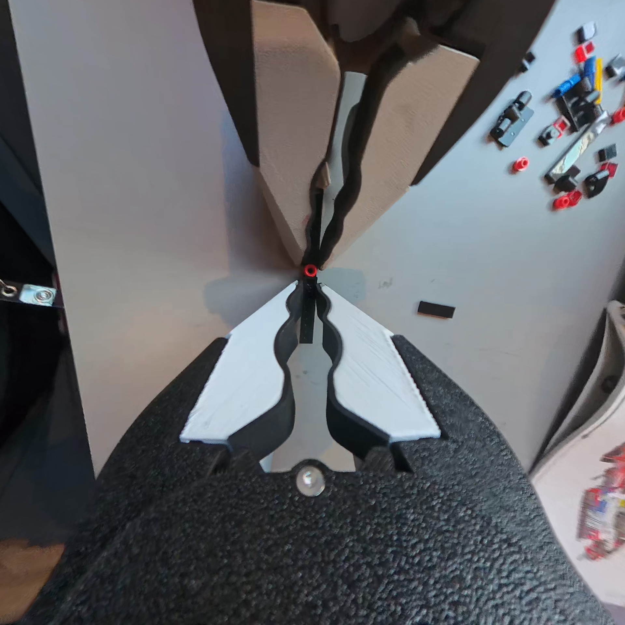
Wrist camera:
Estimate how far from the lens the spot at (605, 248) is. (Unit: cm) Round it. 18 centimetres.
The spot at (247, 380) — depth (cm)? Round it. 8 centimetres.
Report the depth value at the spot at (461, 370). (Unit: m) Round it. 0.19 metres.
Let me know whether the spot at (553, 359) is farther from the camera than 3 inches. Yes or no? Yes.
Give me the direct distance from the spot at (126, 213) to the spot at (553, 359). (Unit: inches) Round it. 12 inches.
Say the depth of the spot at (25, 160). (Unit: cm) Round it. 21 centimetres.
